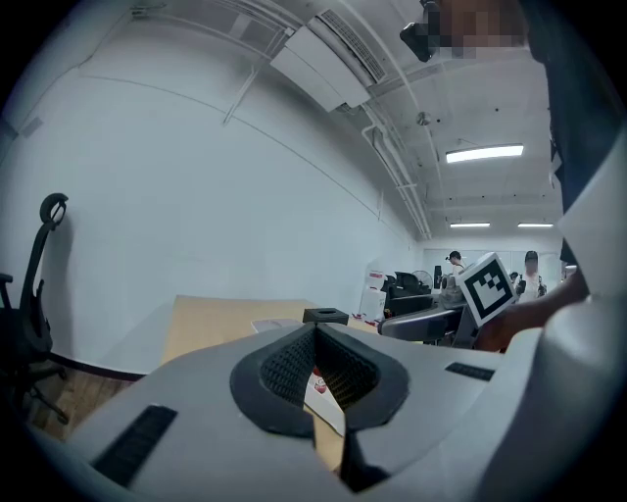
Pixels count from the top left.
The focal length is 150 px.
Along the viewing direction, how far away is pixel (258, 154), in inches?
approximately 40.2 in
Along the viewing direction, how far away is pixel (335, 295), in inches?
approximately 67.5 in
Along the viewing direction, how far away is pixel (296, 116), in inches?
approximately 48.5 in
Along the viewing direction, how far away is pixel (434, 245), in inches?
approximately 170.9 in
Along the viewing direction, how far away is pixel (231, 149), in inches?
approximately 34.6 in
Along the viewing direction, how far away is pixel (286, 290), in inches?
approximately 49.3 in
